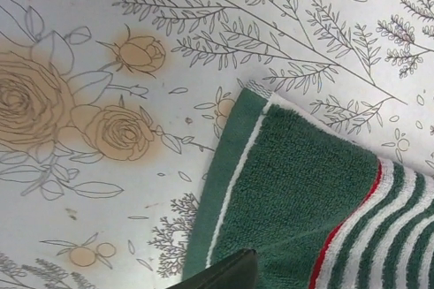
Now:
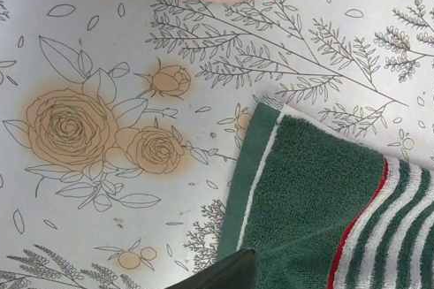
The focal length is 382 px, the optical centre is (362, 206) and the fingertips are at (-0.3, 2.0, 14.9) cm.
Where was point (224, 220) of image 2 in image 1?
[197, 217]
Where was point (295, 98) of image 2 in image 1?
[285, 86]
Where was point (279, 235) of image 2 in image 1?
[258, 238]
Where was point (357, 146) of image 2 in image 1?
[350, 144]
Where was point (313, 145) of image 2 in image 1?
[302, 141]
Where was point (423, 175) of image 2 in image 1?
[418, 180]
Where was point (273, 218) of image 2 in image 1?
[252, 219]
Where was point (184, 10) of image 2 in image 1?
out of view
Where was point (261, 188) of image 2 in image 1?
[241, 185]
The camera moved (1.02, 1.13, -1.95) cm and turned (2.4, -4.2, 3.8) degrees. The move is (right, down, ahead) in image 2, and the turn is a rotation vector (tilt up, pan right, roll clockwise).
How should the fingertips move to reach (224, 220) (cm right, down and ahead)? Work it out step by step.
Match in image 1: (197, 217)
Lens distortion: small
Without the rotation = (197, 217) rotated by (-2.4, 4.2, -3.8) degrees = (230, 242)
Shift in y = 242 - 220 = 22 px
Pixels from centre = 242 - 206 = 36 px
Depth = (focal length * move down - pixels from centre * move ahead) / shift = (382 * 1.13 - 36 * (-1.95)) / 22 = (431.66 - (-70.2)) / 22 = 501.86 / 22 = 22.8 cm
Right of the camera = (x - centre x) * depth / focal length = (224 - 362) * 22.8 / 382 = -8.2 cm
Down from the camera = (y - centre y) * depth / focal length = (220 - 206) * 22.8 / 382 = 0.8 cm
Offset = (right, down, depth) - fingertips = (-8.2, 0.8, 22.8) - (-0.3, 2.0, 14.9) = (-7.9, -1.2, 7.9) cm
Would closing now pinch that exact spot? no
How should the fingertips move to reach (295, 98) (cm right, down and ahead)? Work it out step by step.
Match in image 1: (285, 86)
Lens distortion: small
Without the rotation = (285, 86) rotated by (-2.4, 4.2, -3.8) degrees = (307, 109)
Shift in x = 307 - 295 = 12 px
Pixels from centre = 307 - 362 = -55 px
Depth = (focal length * move right - pixels from centre * move ahead) / shift = (382 * 1.02 - (-55) * (-1.95)) / 12 = (389.64 - 107.25) / 12 = 282.39 / 12 = 23.5 cm
Right of the camera = (x - centre x) * depth / focal length = (295 - 362) * 23.5 / 382 = -4.1 cm
Down from the camera = (y - centre y) * depth / focal length = (98 - 206) * 23.5 / 382 = -6.6 cm
Offset = (right, down, depth) - fingertips = (-4.1, -6.6, 23.5) - (-0.3, 2.0, 14.9) = (-3.8, -8.6, 8.6) cm
Would closing now pinch that exact spot? no
